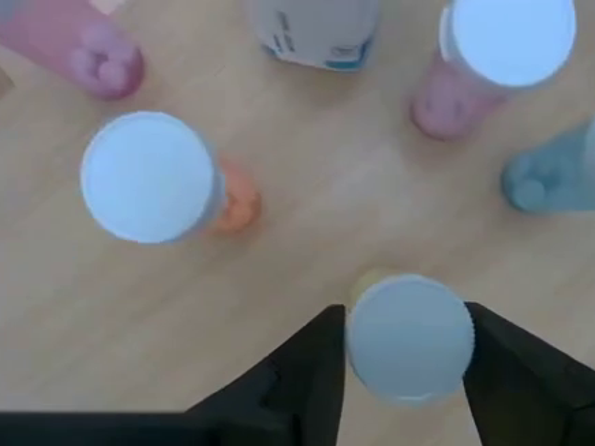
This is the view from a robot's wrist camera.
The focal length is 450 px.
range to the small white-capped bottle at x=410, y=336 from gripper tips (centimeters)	1.9
